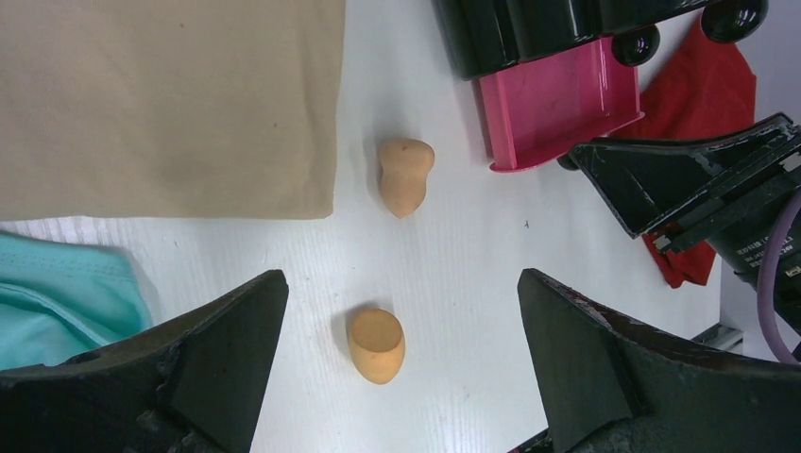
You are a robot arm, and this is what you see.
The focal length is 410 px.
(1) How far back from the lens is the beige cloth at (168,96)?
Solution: 0.213 metres
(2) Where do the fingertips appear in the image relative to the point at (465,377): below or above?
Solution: above
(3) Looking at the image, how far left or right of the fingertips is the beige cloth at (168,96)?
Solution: 0.123 metres left
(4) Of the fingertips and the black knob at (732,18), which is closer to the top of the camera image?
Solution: the black knob at (732,18)
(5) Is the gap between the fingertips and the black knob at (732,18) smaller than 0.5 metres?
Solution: yes
